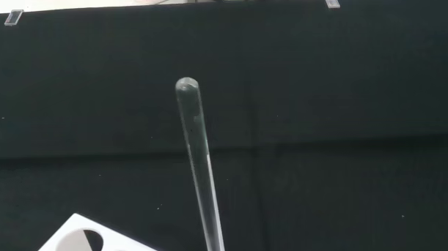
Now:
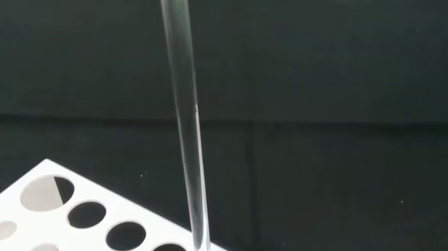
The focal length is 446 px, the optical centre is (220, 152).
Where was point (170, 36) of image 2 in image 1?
[191, 145]
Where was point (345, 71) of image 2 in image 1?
[341, 87]
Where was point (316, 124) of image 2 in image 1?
[316, 143]
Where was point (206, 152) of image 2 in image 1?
[215, 181]
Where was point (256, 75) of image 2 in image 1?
[256, 98]
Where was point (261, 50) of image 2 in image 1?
[259, 71]
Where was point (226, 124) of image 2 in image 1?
[231, 150]
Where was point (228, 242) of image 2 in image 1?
out of view
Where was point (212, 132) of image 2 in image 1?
[219, 160]
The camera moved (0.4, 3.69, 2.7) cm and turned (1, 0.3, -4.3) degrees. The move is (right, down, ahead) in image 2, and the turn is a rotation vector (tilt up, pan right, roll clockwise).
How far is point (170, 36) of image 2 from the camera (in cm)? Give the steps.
Match in image 1: (191, 145)
Lens distortion: small
Corrected for the turn = (191, 145) rotated by (-1, -0.3, 4.3) degrees = (189, 151)
Parallax in y = 151 − 36 = 115 px
Pixels from centre = 151 − 152 = -1 px
Depth = (focal length × move down − pixels from centre × move ahead) / parallax = (446 × 3.69 − (-1) × 2.7) / 115 = (1645.74 − (-2.7)) / 115 = 1648.44 / 115 = 14.3 cm
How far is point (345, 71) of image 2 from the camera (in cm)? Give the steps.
Match in image 1: (341, 87)
Lens distortion: small
Corrected for the turn = (341, 87) rotated by (-1, -0.3, 4.3) degrees = (342, 104)
Parallax in y = 104 − 71 = 33 px
Pixels from centre = 104 − 152 = -48 px
Depth = (focal length × move down − pixels from centre × move ahead) / parallax = (446 × 3.69 − (-48) × 2.7) / 33 = (1645.74 − (-129.6)) / 33 = 1775.34 / 33 = 53.8 cm
